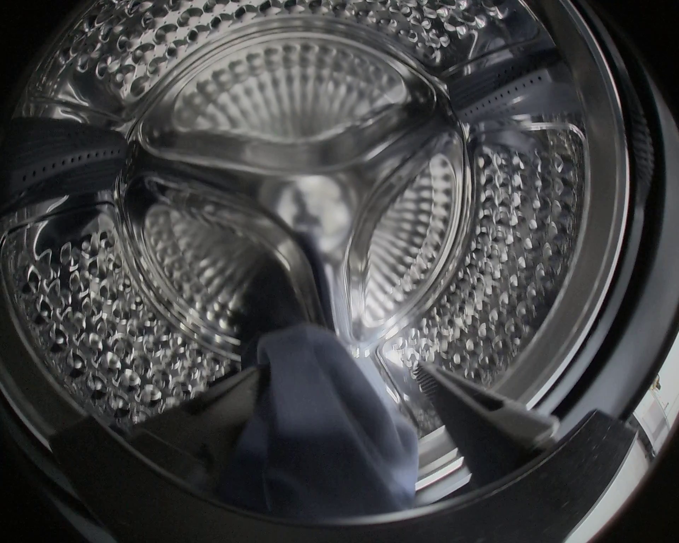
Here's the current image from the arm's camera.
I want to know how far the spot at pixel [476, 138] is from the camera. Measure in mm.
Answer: 189 mm
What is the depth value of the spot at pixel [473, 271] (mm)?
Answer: 245 mm
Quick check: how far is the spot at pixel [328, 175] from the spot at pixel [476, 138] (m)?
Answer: 0.231 m
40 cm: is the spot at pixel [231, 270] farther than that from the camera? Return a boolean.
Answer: False
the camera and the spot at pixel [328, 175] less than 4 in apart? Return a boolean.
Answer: False
